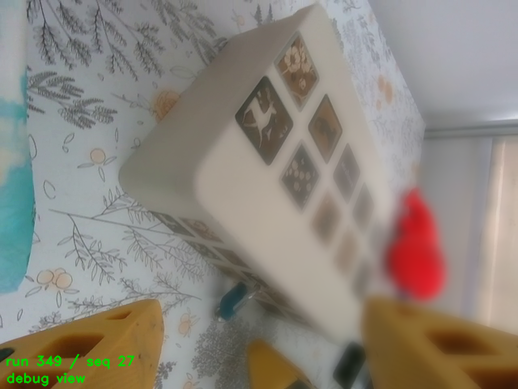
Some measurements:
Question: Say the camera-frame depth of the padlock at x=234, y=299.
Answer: about 270 mm

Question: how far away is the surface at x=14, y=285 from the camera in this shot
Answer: about 132 mm

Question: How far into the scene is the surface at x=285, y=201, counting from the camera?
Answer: about 207 mm

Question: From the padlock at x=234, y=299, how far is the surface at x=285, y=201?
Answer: about 111 mm

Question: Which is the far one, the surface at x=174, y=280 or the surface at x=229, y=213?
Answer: the surface at x=174, y=280

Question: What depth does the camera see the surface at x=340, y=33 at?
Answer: about 427 mm

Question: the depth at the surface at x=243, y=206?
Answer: about 179 mm

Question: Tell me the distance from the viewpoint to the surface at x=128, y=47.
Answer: about 209 mm

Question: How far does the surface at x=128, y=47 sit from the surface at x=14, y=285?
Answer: about 156 mm

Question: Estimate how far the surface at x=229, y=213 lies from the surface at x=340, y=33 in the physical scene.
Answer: about 366 mm

